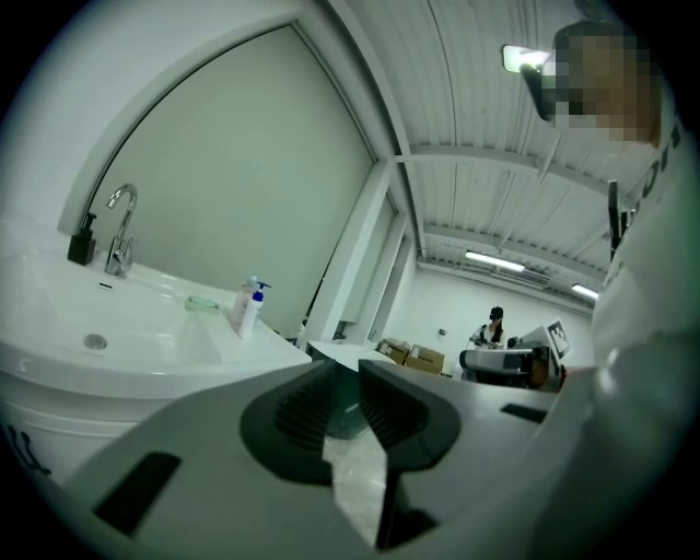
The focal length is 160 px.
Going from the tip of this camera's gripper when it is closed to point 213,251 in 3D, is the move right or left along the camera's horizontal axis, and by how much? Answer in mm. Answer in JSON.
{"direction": "left", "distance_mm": 663}

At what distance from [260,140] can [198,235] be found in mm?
591

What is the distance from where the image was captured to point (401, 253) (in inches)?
116.84

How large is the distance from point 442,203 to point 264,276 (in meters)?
2.544

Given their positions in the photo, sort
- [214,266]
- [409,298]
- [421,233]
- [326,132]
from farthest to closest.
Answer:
1. [409,298]
2. [421,233]
3. [326,132]
4. [214,266]

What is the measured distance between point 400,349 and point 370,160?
8.565ft

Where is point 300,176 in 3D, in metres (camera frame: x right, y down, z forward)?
(-0.306, -0.681, 0.957)

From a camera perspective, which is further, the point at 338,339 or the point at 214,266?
the point at 338,339

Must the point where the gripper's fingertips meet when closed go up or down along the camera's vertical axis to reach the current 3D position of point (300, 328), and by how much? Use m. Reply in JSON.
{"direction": "down", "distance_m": 0.307}

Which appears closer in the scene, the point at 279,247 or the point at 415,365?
the point at 279,247

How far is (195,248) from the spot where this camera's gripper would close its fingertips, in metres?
0.887

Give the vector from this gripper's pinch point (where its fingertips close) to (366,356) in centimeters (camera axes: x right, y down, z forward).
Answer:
(19.7, 73.2, 152.3)

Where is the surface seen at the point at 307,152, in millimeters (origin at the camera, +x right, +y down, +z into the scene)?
(-263, -860, 932)

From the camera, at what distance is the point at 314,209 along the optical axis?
115.0cm

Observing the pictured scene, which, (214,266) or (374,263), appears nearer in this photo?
(214,266)

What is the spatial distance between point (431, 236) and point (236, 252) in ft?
9.765

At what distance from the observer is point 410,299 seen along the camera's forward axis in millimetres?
3788

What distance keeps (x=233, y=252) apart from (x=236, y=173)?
0.404m

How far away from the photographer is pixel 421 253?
3.684 m

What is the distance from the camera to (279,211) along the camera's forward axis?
0.927m

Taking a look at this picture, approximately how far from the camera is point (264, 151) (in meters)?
0.709

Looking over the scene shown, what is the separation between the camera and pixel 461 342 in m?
3.111

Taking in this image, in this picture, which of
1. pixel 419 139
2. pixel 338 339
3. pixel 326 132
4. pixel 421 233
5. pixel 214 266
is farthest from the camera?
pixel 421 233

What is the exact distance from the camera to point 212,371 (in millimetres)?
200

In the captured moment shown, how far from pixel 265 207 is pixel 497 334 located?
2549mm

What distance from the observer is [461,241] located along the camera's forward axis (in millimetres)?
2502

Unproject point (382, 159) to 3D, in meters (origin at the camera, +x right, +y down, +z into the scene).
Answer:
(0.378, -1.319, 1.538)
